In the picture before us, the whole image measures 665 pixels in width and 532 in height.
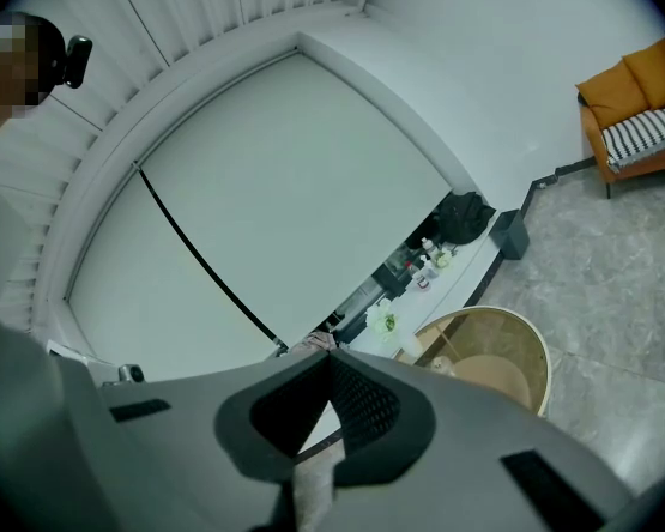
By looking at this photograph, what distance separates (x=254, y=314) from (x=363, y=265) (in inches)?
30.97

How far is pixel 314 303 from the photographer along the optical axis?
3.776 ft

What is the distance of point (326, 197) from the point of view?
1.134 m

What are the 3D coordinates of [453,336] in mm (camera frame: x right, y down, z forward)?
(564, 329, 724)

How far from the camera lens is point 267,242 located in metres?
1.096

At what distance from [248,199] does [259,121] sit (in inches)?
24.47

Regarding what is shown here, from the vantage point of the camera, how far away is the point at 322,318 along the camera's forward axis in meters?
1.163

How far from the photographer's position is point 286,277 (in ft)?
3.678

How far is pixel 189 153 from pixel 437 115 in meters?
1.887

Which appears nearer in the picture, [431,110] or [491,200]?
[431,110]

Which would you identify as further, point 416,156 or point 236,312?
point 416,156

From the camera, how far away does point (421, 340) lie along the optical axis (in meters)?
0.769

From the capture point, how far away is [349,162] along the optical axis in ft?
3.755

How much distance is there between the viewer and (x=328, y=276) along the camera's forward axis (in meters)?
1.157

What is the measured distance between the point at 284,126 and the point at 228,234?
863mm

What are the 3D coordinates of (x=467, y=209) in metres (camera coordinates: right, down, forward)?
(0.892, -0.370, 0.997)

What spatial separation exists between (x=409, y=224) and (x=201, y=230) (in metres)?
1.433

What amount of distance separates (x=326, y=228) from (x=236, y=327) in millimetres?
882

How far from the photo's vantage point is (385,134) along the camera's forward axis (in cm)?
117.3

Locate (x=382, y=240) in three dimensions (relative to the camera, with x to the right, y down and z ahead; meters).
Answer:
(0.343, -0.175, 1.196)

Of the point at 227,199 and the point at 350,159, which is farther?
the point at 350,159
